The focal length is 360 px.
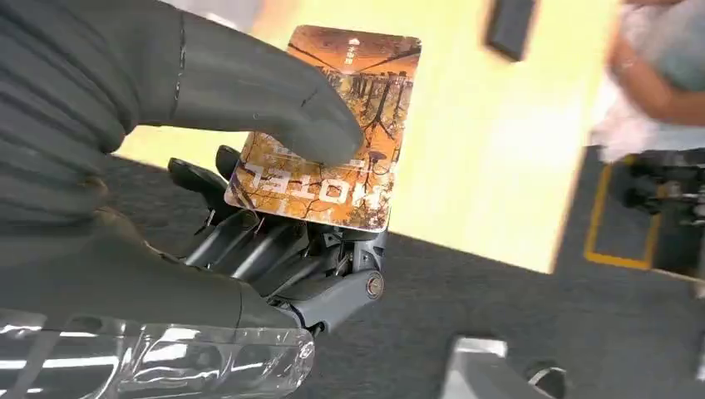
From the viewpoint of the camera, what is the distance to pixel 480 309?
1517 millimetres

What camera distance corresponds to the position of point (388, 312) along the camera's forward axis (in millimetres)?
1309

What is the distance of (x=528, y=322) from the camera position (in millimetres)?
1657

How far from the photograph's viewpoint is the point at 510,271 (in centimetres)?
157.1

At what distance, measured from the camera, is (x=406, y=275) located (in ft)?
4.337

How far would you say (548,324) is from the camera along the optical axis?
172.4 centimetres

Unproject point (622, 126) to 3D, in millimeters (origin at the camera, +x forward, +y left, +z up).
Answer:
(815, -616, 173)

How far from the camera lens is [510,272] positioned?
1.572 meters

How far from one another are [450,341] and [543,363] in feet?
2.115

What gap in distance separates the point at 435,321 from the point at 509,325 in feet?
1.410

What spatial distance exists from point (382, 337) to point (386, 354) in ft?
0.255

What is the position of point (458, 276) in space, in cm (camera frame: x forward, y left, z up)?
(143.9, -42.3, -29.7)

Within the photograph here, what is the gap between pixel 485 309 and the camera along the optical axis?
60.11 inches

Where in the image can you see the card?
(386, 113)

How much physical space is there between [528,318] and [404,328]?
691mm
